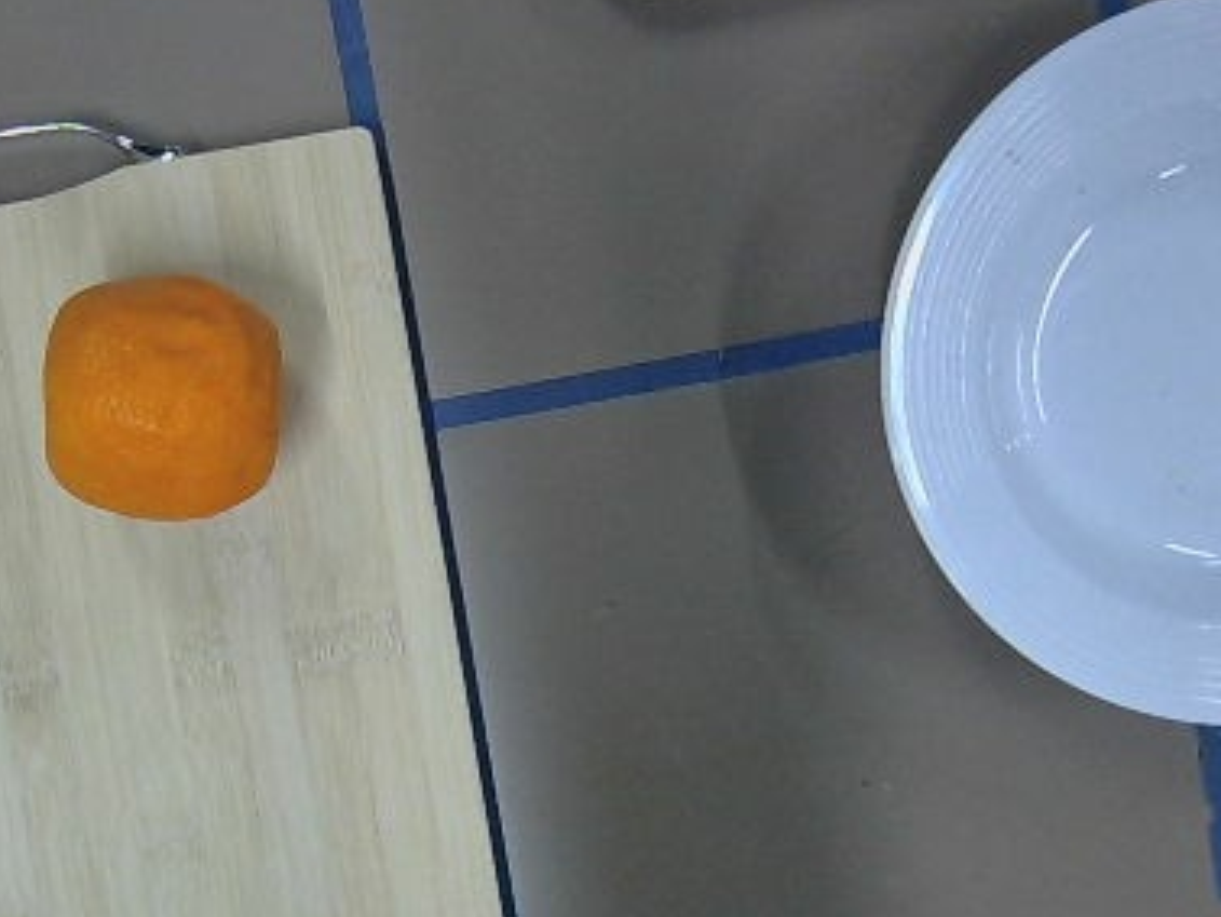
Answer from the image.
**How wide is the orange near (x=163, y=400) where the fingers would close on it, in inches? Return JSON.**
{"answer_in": 2.6}

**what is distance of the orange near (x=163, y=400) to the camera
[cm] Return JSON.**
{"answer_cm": 41.4}

